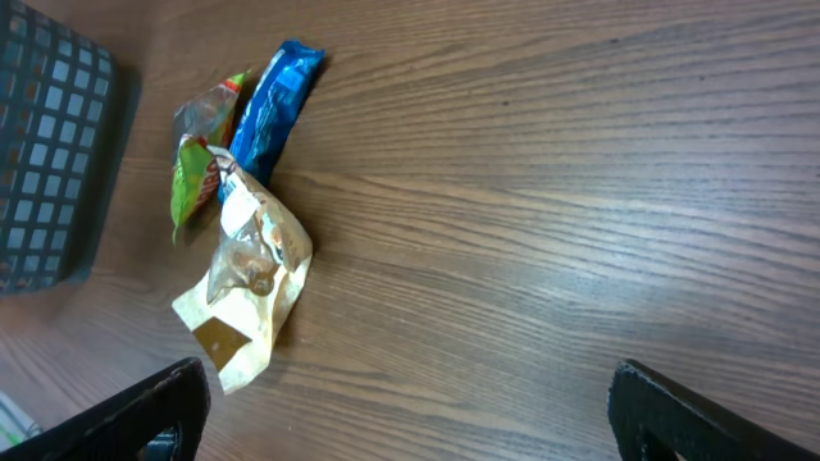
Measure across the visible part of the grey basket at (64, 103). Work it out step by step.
True span ≈ 33.5 cm
Edges: (64, 26), (64, 277)
Span in pixels = 277 − 26 = 251 px
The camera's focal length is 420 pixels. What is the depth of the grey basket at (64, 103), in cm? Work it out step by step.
Distance from the camera = focal length × true span / span in pixels = 420 × 33.5 / 251 = 56.1 cm
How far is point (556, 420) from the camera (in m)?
0.28
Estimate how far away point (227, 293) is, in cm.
39.0
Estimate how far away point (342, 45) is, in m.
0.42
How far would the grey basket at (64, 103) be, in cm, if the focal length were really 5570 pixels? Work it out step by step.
Distance from the camera = focal length × true span / span in pixels = 5570 × 33.5 / 251 = 743.4 cm
